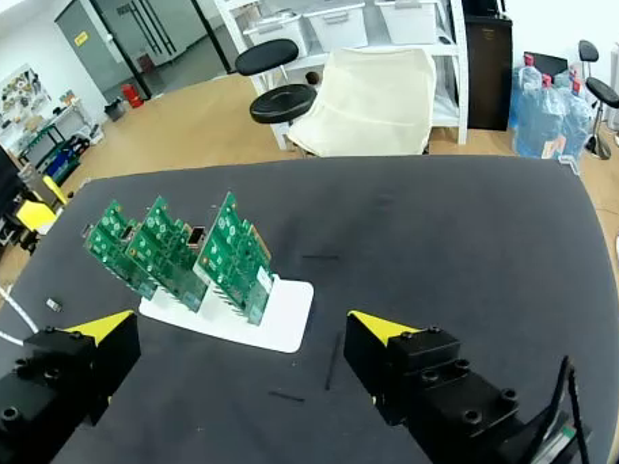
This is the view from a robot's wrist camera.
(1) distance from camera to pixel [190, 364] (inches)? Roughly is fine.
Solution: 11 inches.
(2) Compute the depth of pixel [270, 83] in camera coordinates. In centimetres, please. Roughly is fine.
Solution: 138 centimetres.
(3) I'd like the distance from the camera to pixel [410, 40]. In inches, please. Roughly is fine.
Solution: 42 inches.
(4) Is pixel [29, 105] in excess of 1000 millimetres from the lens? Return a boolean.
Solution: True
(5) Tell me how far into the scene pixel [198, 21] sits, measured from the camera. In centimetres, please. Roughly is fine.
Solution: 256 centimetres.
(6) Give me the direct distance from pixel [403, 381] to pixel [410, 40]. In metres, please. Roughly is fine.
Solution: 1.44 metres.
